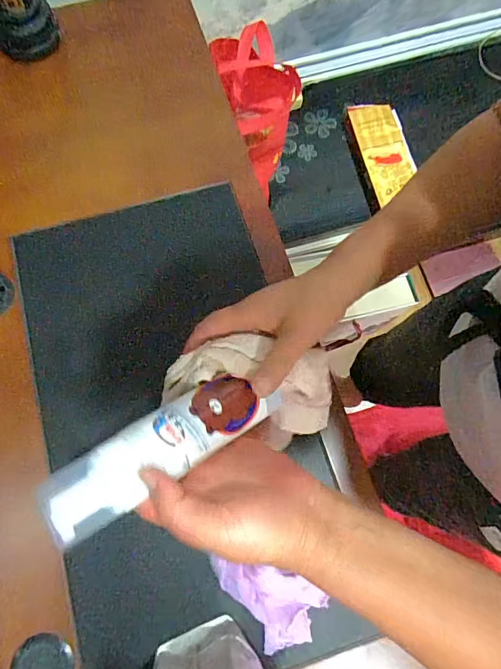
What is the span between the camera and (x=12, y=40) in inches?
23.44

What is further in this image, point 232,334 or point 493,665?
point 232,334

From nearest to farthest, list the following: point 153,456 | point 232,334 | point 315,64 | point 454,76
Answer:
point 153,456, point 232,334, point 315,64, point 454,76

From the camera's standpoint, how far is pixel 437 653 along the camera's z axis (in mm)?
255

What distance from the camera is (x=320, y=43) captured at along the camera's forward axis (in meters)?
0.971

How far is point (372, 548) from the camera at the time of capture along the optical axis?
26.8cm

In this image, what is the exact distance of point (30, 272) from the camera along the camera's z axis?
54.3cm

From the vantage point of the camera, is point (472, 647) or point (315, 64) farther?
point (315, 64)

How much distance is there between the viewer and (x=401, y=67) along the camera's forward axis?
1.124 metres

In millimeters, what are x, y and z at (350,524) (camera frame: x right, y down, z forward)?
(61, 117, 275)

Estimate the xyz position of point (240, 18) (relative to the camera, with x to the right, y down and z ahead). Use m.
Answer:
(-0.022, -0.656, 0.825)

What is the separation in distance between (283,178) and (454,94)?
0.747m

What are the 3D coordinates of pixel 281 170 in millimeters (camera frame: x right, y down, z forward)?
(72, -394, 983)

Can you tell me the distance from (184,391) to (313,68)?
3.323 feet

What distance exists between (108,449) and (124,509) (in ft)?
0.127

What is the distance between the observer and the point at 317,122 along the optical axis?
1.006 meters

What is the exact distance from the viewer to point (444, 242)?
1.241 feet

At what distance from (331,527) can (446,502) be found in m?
0.581

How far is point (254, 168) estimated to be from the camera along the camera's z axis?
87.7cm

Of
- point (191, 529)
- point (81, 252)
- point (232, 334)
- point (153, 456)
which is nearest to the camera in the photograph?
point (191, 529)

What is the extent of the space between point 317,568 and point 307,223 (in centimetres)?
86.6

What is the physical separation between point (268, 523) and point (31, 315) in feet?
1.444
